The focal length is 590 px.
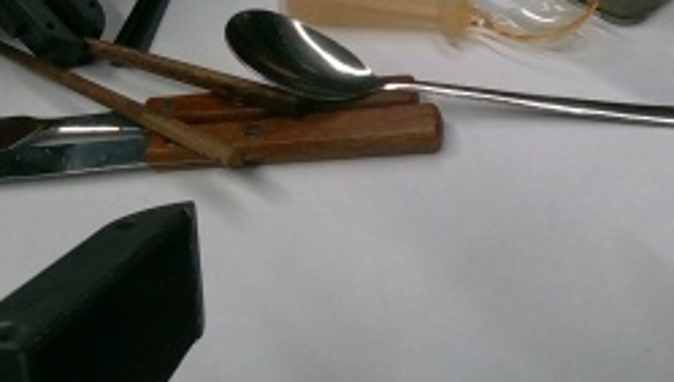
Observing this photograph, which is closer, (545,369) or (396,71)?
(545,369)

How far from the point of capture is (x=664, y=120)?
0.179 meters

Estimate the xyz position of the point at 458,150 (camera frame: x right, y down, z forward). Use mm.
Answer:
(40, -13, 189)

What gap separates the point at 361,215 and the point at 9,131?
0.139 m

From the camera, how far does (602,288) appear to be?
0.482 feet

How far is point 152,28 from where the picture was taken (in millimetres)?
268

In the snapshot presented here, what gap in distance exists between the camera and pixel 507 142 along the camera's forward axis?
187mm

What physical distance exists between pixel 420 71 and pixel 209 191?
0.286 feet

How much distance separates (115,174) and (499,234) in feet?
0.427

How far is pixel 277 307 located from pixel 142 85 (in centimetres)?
12.4

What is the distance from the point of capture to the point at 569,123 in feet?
0.615

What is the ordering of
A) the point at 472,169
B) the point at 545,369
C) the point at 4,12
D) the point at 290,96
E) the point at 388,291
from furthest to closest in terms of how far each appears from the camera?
the point at 4,12, the point at 290,96, the point at 472,169, the point at 388,291, the point at 545,369

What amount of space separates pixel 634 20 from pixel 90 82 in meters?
0.211

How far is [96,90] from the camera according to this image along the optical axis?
23.4 cm

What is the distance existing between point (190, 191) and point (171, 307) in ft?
0.379

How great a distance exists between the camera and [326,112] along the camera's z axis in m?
0.198

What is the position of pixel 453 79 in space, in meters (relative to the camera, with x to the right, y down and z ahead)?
(0.043, -0.041, 0.212)

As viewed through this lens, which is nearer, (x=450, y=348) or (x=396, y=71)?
(x=450, y=348)

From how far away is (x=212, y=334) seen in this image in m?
0.162

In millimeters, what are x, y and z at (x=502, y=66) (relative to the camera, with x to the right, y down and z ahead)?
(62, -47, 213)

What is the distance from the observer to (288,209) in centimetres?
18.6

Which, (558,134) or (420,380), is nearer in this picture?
(420,380)

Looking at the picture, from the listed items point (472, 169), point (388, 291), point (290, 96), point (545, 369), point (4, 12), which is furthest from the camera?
point (4, 12)
